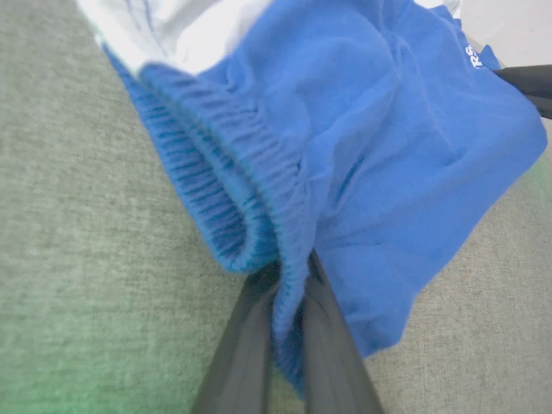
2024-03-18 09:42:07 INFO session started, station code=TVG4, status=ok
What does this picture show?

A close-up view of crumpled blue fabric with a ribbed edge, pinched by a dark gripper above a greenish-grey woven surface, with some white material at the top.

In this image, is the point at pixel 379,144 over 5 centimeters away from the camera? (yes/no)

Yes

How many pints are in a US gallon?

8 pints

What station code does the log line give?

The station code is TVG4.

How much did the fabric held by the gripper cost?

Can't tell from a photo.

